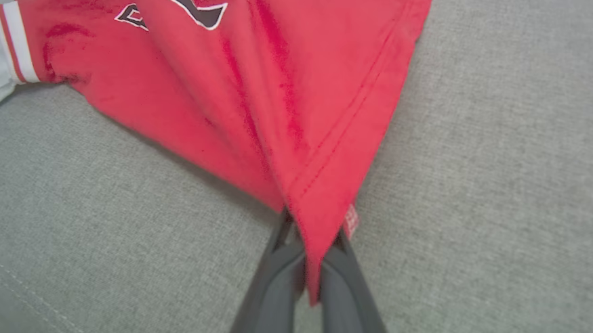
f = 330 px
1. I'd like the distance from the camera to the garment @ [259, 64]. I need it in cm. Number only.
18.3
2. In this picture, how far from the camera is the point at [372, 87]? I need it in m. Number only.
0.174
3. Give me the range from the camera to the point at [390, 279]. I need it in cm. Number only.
12.3
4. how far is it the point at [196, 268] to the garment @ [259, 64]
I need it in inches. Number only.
4.3
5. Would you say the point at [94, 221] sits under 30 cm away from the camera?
Yes
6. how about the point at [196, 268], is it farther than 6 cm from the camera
Yes
